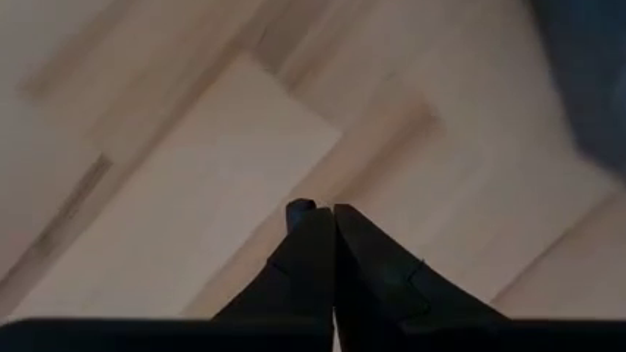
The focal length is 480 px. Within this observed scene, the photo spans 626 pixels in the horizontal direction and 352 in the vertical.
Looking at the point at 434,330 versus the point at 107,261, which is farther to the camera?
the point at 107,261

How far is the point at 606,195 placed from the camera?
0.184 m

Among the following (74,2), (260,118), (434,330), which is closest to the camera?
(434,330)

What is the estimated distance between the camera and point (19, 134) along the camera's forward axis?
137 millimetres

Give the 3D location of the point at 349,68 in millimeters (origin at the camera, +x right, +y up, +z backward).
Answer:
(11, 34, -147)

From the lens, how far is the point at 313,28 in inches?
5.50

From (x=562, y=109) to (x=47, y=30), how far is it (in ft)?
0.544

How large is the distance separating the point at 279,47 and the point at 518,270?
0.128 meters

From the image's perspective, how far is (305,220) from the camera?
0.096m

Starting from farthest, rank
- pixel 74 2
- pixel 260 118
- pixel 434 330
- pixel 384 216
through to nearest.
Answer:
pixel 384 216, pixel 260 118, pixel 74 2, pixel 434 330

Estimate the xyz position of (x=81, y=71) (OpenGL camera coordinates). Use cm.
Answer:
(-6.7, 3.0, -13.3)

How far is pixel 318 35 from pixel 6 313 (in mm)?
141

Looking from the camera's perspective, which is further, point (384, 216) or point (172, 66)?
point (384, 216)

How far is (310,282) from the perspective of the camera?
0.070 meters

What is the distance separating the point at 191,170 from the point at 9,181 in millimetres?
56

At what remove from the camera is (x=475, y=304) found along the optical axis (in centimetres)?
6.6

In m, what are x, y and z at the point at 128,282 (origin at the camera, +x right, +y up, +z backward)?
(-0.064, -0.037, -0.163)

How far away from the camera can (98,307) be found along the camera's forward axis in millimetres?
165

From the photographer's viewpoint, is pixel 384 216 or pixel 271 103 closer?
pixel 271 103

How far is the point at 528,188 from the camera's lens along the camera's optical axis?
0.176 m

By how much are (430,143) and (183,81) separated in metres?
0.083

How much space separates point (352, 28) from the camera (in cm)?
14.2

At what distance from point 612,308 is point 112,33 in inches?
8.76
